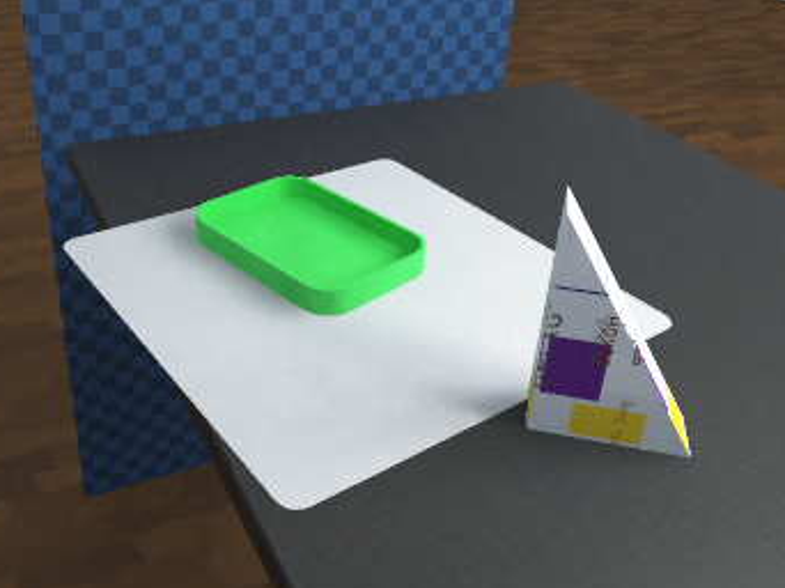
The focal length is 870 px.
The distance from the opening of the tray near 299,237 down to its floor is 2.2 centimeters.
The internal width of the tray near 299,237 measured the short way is 13.9 centimeters.
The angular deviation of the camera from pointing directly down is 58°.
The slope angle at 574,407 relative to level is 90°.
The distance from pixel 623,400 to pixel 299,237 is 37.2 centimeters.
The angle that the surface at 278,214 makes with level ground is 0°.
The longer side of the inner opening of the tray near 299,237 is 20.2 centimeters.
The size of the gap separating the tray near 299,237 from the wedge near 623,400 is 16.9 centimeters.
